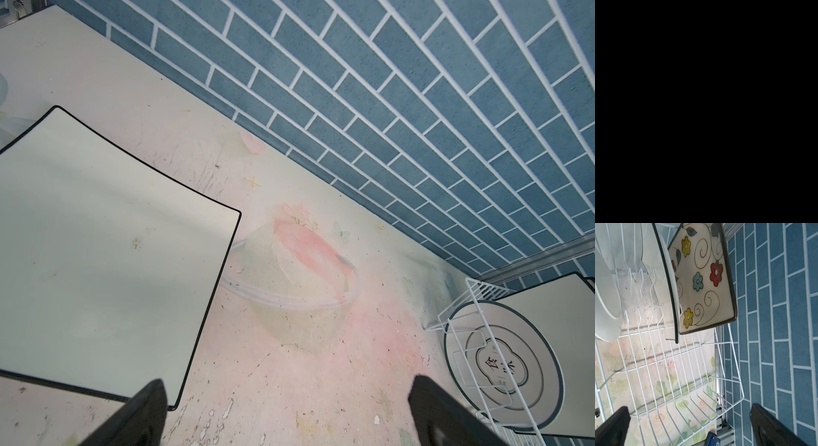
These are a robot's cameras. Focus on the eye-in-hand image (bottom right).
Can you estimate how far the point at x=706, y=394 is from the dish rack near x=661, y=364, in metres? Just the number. 0.177
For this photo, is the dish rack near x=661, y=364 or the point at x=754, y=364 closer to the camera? dish rack near x=661, y=364
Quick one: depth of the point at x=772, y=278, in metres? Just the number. 0.403
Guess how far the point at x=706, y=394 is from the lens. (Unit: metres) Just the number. 0.413
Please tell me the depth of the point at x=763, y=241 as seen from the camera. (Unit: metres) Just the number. 0.432
